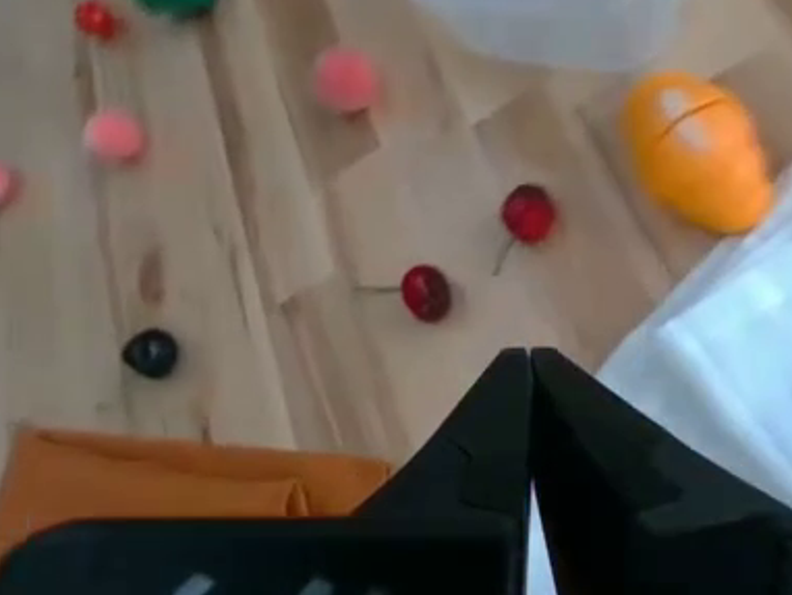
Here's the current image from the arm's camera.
<question>how far is the orange toy fruit seen at x=687, y=123 from the red cherry seen at x=428, y=299 in real life
(a) 12 centimeters
(b) 7 centimeters</question>
<answer>(a) 12 centimeters</answer>
<question>The orange toy fruit seen at x=687, y=123 length?
(a) 23 centimeters
(b) 6 centimeters
(c) 3 centimeters
(d) 12 centimeters</question>
<answer>(b) 6 centimeters</answer>
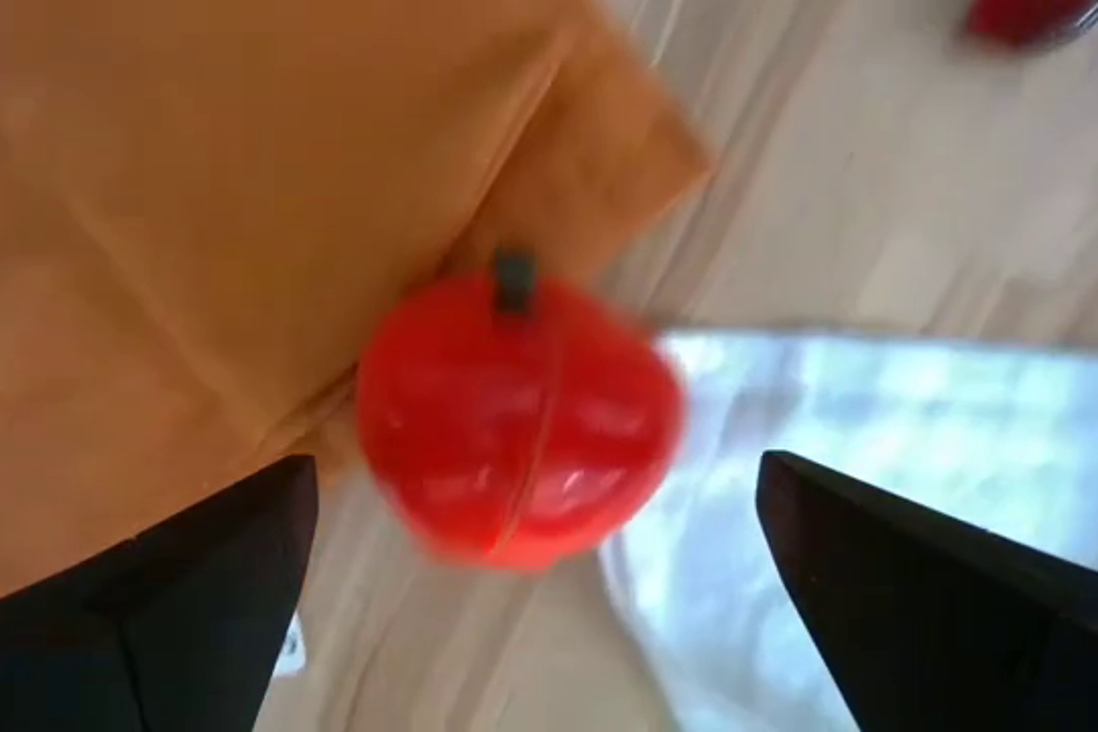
<question>how far is the round glossy red toy fruit seen at x=521, y=399 from the orange cloth seen at x=151, y=186 in real life
(a) 17 centimeters
(b) 10 centimeters</question>
<answer>(b) 10 centimeters</answer>
